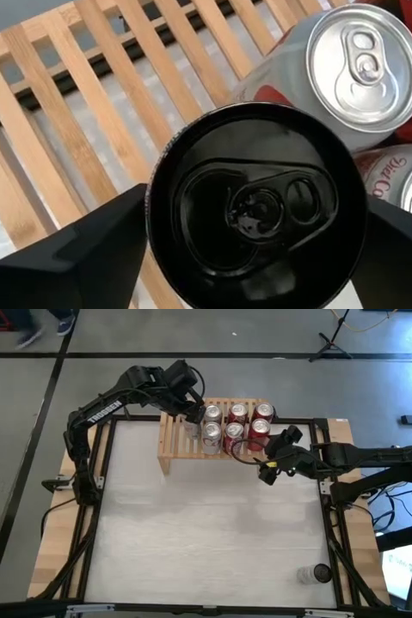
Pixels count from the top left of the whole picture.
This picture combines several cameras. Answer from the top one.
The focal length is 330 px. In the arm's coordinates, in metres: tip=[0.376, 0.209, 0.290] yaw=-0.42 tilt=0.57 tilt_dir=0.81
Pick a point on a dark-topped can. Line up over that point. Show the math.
Dark-topped can: pixel (253, 207)
Spot straight below the gripper: (236, 197)
Offset right in the picture ≈ -0.003 m
Offset up in the picture ≈ -0.003 m
Picture right, in the arm's axes = (cos(yaw), sin(yaw)) = (cos(-0.42), sin(-0.42)) = (0.913, -0.408)
Picture up, in the arm's axes = (-sin(yaw), cos(yaw)) = (0.408, 0.913)
Move = offset right × picture right + offset up × picture up = -0.003 × (0.913, -0.408) + (-0.003) × (0.408, 0.913) = (-0.004, -0.002) m
Goal = tip + move = (0.376, 0.209) + (-0.004, -0.002) = (0.372, 0.207) m
Length of the move = √((-0.004)² + (-0.002)²) = 0.004 m
Lined up before moving (within 0.02 m)? 0.004 < 0.02, so yes
